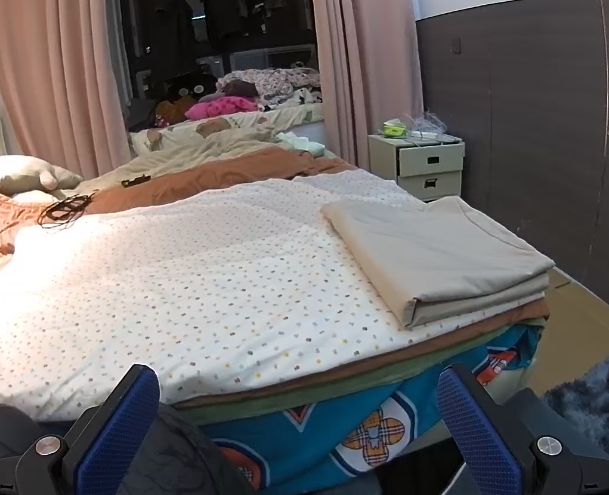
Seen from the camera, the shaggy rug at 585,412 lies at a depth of sixty-nine centimetres.
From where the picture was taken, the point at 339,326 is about fifty-two centimetres away.
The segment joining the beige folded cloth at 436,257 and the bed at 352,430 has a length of thirty-two centimetres.
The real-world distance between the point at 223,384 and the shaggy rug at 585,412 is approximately ninety-three centimetres.
